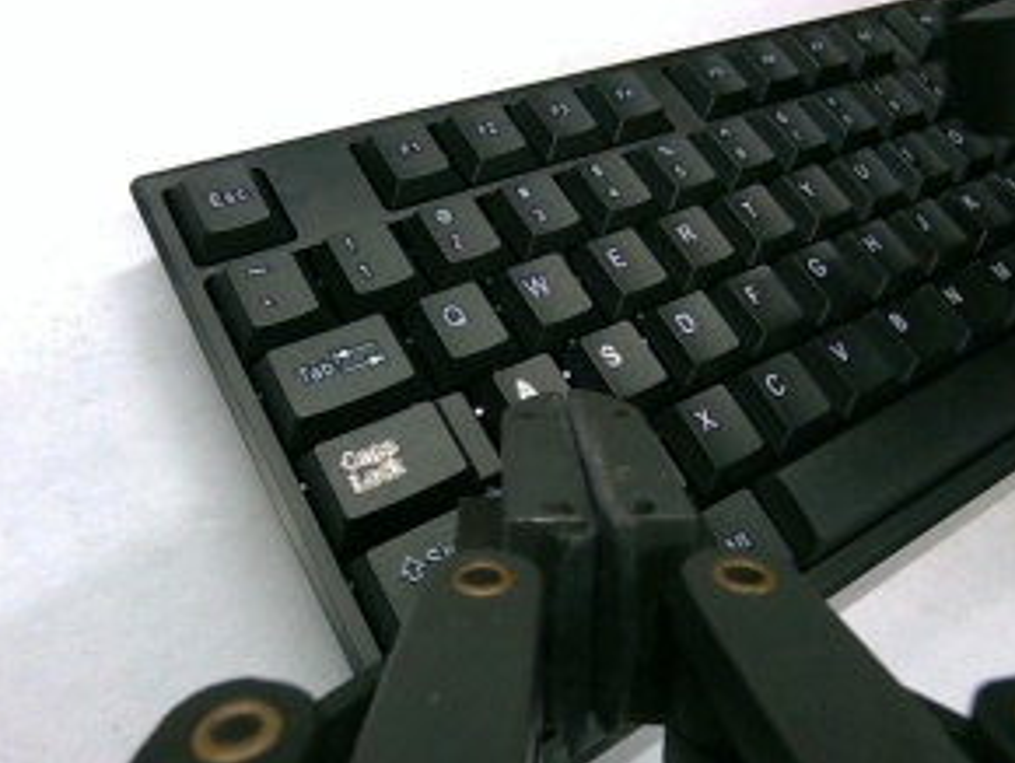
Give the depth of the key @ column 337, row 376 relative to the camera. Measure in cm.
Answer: About 12.9cm.
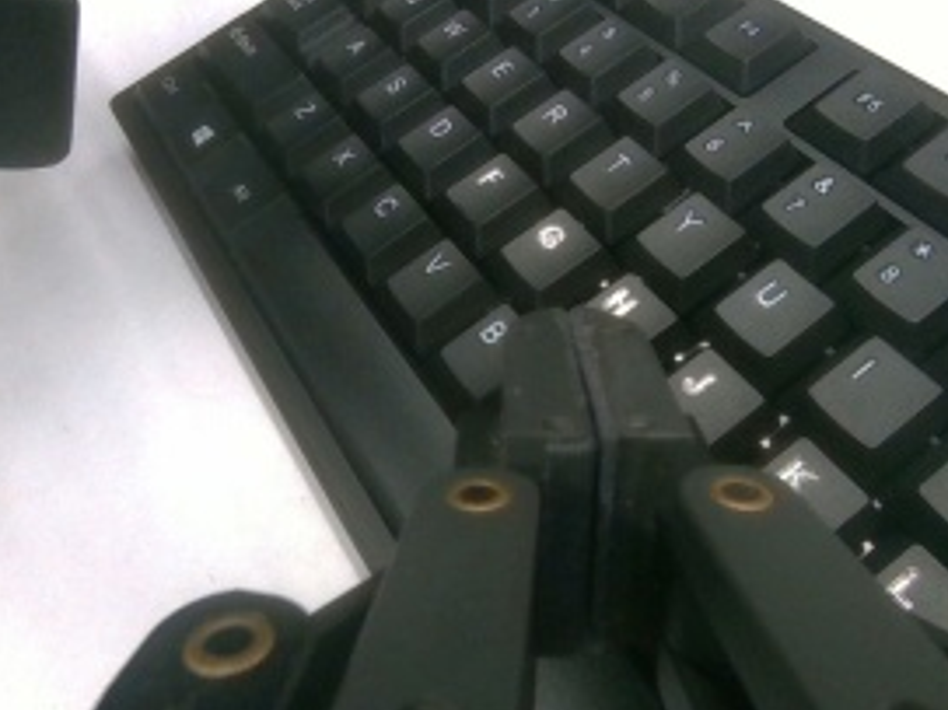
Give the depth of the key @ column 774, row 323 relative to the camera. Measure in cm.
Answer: About 11.7cm.
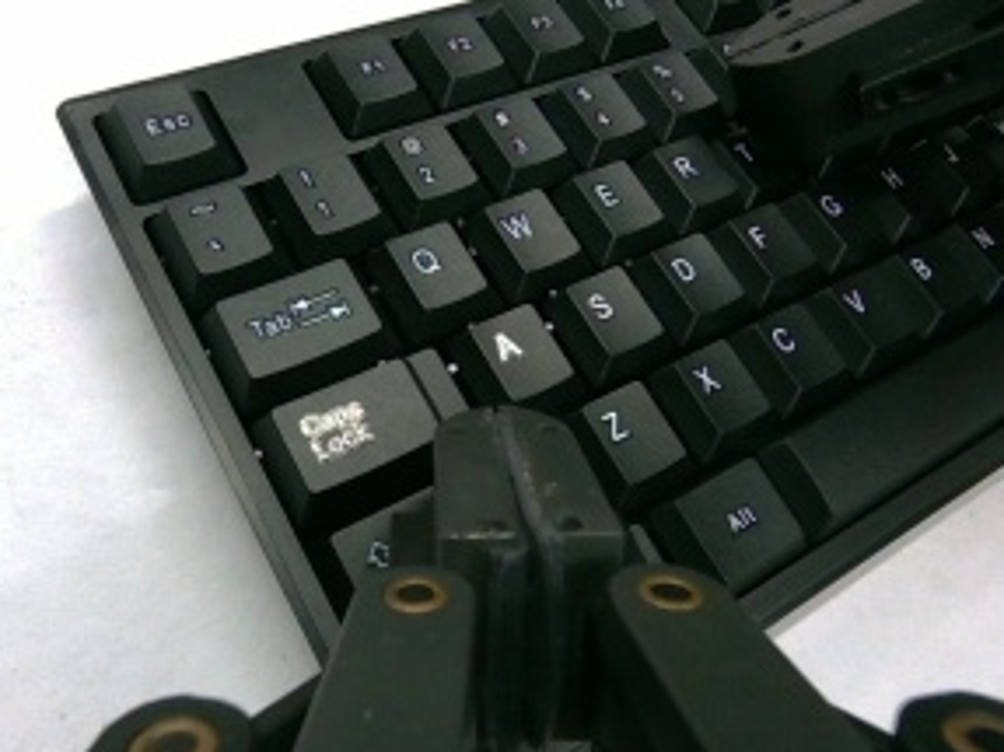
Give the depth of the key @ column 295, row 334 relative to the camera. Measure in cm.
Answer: About 11.4cm.
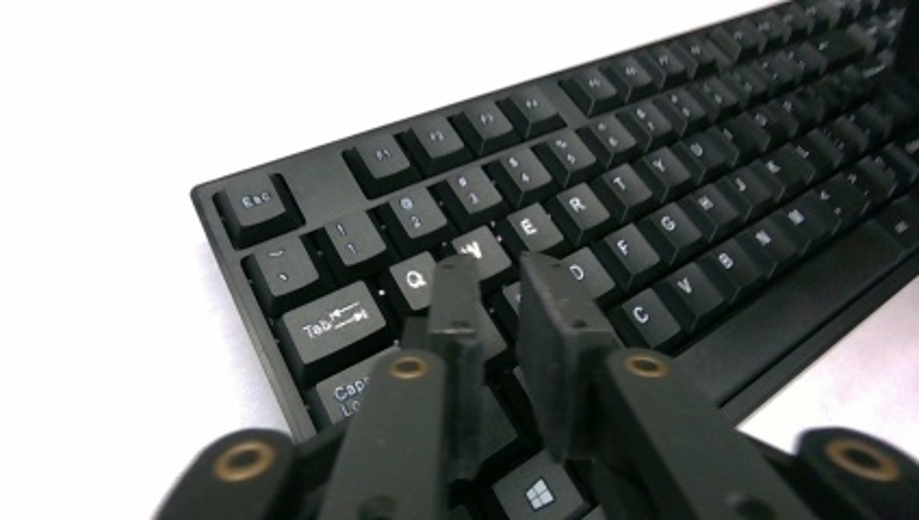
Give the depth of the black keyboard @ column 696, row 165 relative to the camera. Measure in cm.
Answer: About 16.3cm.
